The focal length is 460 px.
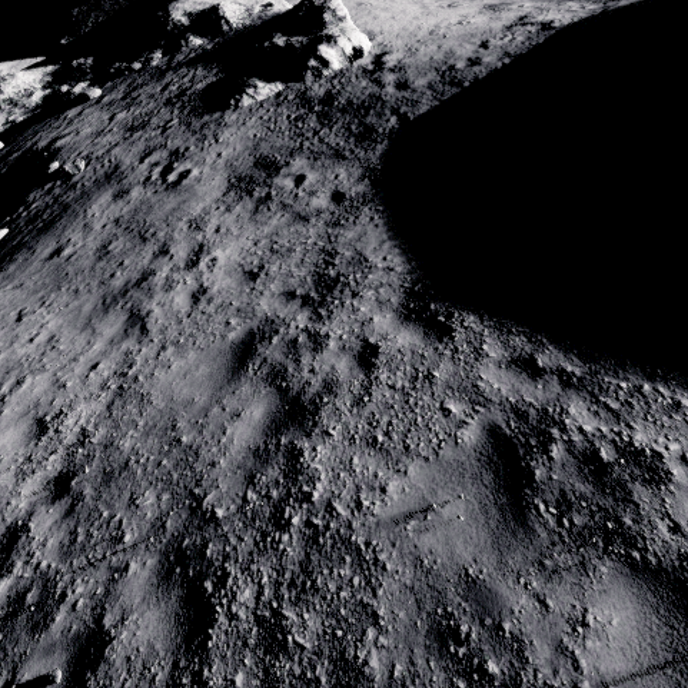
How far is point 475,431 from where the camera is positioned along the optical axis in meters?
4.71

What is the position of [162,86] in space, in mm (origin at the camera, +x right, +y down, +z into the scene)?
(-9129, -12979, 23272)

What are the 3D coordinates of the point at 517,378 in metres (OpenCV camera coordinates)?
(1.96, 0.39, 5.11)

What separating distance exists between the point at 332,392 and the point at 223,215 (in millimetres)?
7248

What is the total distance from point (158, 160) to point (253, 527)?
48.5 ft

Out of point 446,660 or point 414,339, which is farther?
point 414,339

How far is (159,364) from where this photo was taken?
717 cm

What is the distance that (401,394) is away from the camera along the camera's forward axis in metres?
5.37

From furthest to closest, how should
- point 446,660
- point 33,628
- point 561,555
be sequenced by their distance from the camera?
1. point 33,628
2. point 561,555
3. point 446,660

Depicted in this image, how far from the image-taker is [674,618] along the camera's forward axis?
3121 millimetres

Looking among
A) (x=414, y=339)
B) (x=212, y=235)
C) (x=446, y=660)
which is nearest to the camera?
(x=446, y=660)

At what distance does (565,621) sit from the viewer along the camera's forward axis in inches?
129

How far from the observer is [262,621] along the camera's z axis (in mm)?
3926

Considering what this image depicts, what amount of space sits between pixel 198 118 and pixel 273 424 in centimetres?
1700

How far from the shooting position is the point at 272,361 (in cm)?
649

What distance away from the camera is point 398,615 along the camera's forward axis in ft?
11.9

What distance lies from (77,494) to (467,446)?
4.64 meters

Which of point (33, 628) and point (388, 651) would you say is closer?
point (388, 651)

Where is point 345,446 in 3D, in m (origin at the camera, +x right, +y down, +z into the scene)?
(0.02, 1.12, 4.98)

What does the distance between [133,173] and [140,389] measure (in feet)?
37.0

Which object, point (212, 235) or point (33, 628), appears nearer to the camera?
point (33, 628)

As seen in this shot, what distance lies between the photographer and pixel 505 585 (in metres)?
3.55

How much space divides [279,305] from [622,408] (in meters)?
5.12
